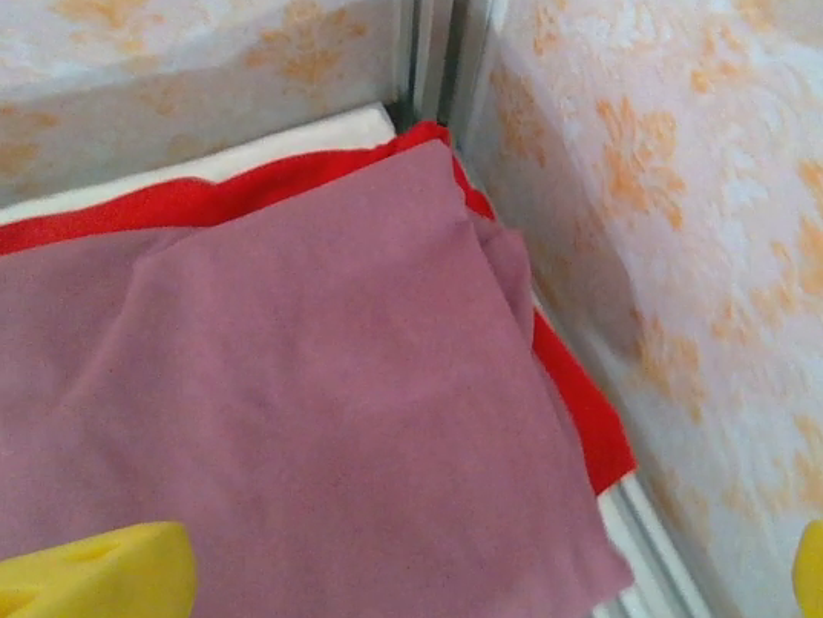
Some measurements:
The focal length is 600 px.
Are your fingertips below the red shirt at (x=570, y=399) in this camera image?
Yes.

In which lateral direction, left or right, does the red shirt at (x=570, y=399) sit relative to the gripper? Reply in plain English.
With the gripper as reference, the red shirt at (x=570, y=399) sits to the right.

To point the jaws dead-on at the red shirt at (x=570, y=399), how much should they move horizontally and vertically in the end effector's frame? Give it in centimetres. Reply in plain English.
The in-plane displacement from the gripper axis to the red shirt at (x=570, y=399) amounts to 3.3 cm right and 6.6 cm down.

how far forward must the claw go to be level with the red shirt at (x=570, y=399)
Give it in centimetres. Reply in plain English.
Depth-wise, along the approach, the red shirt at (x=570, y=399) lies in front of the fingers by 14.4 cm.

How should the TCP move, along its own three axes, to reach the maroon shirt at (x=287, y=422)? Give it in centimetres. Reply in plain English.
Using the gripper's own axes, the move from the fingertips to the maroon shirt at (x=287, y=422) is 7.4 cm left, 5.4 cm down and 11.0 cm forward.

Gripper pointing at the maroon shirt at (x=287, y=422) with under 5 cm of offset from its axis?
no

